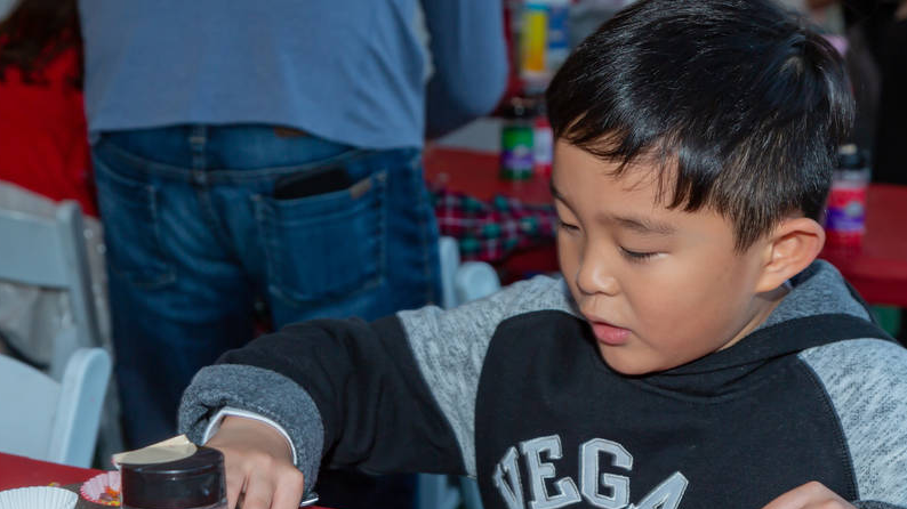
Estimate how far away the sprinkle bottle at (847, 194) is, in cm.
250.2
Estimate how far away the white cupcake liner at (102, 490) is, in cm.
113.7
